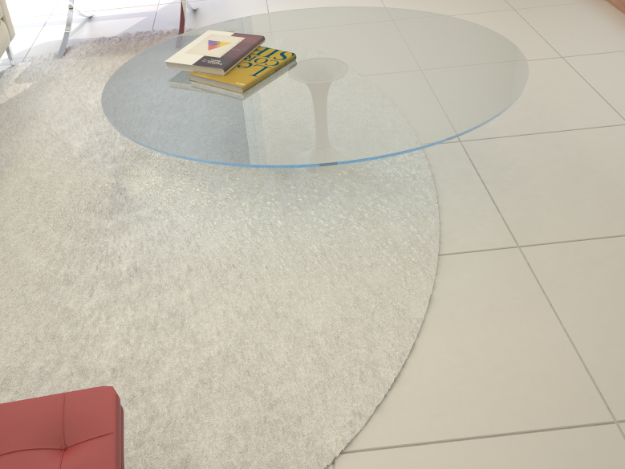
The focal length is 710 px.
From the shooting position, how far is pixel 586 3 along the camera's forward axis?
404cm

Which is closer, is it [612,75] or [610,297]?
[610,297]

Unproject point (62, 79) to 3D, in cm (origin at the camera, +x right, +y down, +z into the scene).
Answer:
(-129, -80, 361)

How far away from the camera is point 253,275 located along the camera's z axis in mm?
2284

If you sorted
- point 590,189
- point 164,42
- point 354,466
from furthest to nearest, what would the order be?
point 164,42 → point 590,189 → point 354,466

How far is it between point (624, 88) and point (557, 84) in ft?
0.93

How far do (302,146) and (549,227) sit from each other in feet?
2.97

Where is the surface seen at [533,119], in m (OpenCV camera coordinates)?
(0.93, -0.49, 3.01)

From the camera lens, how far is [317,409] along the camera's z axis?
73.0 inches

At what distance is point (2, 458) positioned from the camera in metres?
1.33

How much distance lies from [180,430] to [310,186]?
1.14 meters

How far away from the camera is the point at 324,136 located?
2178mm

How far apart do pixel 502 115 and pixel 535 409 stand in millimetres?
1571

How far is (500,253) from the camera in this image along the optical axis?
2.32m

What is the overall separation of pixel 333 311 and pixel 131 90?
1.11 meters

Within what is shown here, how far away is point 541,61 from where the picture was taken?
3.46m

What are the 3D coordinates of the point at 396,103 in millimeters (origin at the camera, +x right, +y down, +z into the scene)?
(277, -432, 2325)

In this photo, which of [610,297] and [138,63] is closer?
[610,297]

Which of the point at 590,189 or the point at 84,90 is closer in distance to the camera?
the point at 590,189

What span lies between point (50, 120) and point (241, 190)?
46.3 inches

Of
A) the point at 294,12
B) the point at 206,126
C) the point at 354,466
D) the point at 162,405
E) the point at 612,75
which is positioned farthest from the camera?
the point at 612,75

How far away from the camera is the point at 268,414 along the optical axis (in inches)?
72.6

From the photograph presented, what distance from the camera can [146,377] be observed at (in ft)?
6.45
